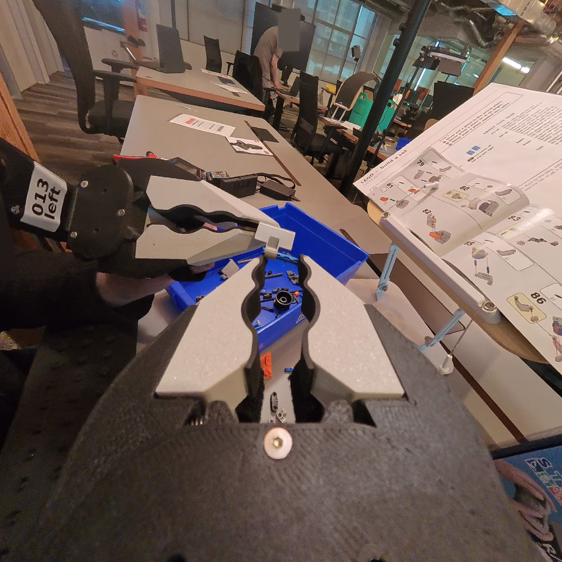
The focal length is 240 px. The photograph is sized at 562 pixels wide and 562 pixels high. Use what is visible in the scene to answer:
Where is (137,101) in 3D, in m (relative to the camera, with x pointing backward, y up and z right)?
(-1.217, 0.925, -0.739)

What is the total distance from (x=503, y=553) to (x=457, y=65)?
256.4 centimetres

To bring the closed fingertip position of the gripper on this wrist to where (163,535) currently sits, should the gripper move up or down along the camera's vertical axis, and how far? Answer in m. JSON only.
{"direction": "down", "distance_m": 0.056}

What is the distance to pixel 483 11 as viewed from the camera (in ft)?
15.774

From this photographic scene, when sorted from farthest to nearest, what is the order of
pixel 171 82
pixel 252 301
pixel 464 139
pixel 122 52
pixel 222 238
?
pixel 122 52
pixel 171 82
pixel 464 139
pixel 222 238
pixel 252 301

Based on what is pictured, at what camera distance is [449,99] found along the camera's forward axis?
1536 millimetres

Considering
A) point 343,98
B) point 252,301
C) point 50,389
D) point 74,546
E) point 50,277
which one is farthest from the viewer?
point 343,98

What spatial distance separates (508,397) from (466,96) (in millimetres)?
1844

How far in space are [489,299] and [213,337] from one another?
1.044 ft

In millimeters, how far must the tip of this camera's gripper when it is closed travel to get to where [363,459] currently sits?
118

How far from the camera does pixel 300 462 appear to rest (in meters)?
0.047

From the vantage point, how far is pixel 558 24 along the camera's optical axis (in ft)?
15.215

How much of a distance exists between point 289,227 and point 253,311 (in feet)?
1.441

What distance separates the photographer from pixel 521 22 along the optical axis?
4603mm

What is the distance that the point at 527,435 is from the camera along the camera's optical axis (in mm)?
357

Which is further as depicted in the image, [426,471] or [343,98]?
[343,98]

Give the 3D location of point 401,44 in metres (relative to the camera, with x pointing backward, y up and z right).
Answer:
(-0.762, 0.763, 0.388)

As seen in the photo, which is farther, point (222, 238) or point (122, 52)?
point (122, 52)

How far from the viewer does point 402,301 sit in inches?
20.14

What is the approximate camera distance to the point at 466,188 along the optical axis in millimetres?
344

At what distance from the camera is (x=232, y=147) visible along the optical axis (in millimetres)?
1032

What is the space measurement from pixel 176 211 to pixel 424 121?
3281 mm

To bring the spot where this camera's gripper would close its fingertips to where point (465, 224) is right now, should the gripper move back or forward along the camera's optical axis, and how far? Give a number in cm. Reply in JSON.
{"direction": "forward", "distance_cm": 16.6}

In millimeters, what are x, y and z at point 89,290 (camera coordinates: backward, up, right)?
(-284, -12, -231)

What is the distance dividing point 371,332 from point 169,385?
0.214 ft

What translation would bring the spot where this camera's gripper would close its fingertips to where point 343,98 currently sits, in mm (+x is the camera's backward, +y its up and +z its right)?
(-2515, 2049, 703)

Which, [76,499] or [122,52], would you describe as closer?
[76,499]
